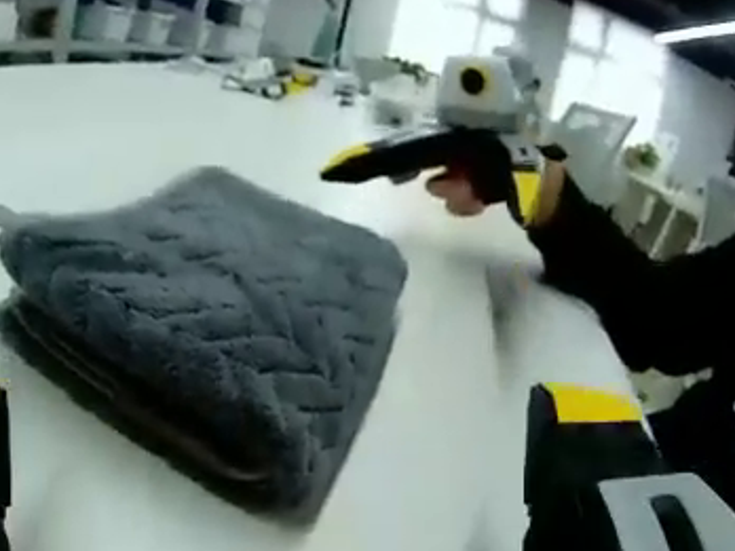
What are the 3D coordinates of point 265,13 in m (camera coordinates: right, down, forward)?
(-1.106, -3.074, 4.543)

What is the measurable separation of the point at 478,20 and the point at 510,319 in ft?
19.138

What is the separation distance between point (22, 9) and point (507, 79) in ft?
10.045

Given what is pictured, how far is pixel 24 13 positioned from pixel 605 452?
10.663ft

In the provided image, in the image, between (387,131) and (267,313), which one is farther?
(387,131)

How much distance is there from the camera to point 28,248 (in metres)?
0.143

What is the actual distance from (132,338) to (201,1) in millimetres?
3781

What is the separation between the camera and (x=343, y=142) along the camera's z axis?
798mm

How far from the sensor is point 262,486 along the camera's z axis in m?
0.161

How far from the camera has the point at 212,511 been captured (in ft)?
0.469

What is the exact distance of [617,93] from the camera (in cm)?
498.7

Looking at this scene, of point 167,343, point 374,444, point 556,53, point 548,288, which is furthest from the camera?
point 556,53

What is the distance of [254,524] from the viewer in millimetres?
145

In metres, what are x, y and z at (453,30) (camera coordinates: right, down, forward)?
(1.248, -3.035, 5.101)

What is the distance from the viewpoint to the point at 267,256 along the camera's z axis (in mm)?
215

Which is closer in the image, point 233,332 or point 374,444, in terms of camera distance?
point 233,332

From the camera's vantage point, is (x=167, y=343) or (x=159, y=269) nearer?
(x=167, y=343)

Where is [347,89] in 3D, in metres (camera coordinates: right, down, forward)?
(-0.060, -0.708, 1.622)

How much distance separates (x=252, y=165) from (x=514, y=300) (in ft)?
1.105

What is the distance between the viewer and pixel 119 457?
0.145 meters

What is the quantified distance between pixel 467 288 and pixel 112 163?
14.41 inches

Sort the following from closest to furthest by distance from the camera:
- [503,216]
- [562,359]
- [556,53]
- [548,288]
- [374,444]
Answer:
[374,444] < [562,359] < [548,288] < [503,216] < [556,53]

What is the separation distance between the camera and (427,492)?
184 millimetres
